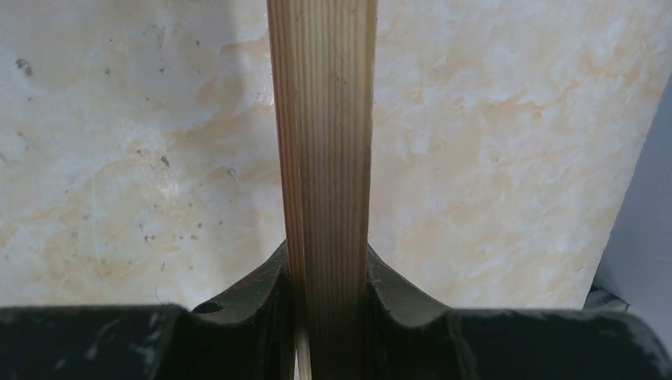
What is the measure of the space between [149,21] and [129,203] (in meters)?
0.08

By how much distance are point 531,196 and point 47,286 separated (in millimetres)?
296

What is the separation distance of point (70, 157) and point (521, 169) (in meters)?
0.26

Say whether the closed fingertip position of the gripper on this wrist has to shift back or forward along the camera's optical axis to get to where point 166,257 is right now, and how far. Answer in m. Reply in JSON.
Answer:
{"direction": "forward", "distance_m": 0.024}

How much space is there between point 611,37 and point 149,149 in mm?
274

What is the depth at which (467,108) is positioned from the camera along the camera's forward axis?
19.8 centimetres

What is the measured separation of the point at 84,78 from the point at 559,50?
245mm

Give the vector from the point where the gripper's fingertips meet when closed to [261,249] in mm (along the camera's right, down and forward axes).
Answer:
(-37, 11, 41)

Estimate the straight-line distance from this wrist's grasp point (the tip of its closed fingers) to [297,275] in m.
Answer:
0.06

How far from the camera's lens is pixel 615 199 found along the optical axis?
291 millimetres

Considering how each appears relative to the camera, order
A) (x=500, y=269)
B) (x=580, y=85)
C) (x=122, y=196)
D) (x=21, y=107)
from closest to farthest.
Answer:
(x=21, y=107) < (x=122, y=196) < (x=580, y=85) < (x=500, y=269)

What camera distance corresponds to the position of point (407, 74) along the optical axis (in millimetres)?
176

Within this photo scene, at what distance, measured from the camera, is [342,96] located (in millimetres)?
66

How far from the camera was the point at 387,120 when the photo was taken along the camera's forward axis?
183mm

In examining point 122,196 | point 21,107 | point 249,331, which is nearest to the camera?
point 249,331

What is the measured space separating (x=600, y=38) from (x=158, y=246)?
28.3 centimetres

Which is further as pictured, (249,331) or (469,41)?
(469,41)

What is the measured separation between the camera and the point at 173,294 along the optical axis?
0.602 ft

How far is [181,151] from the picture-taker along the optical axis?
0.15 m

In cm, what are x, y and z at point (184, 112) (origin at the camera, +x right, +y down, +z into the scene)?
(-6.6, -3.5, 14.8)

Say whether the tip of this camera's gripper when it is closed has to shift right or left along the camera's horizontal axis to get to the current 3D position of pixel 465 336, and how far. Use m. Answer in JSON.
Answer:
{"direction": "right", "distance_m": 0.016}

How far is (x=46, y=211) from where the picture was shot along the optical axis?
0.476ft

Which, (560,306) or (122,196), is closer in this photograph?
(122,196)

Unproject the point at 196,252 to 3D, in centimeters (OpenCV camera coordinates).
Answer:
(-7.2, 3.1, 17.7)

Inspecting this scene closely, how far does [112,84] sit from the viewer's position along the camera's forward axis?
13.4cm

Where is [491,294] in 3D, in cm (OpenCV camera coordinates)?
(13.1, 8.6, 28.6)

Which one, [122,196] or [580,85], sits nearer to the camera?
[122,196]
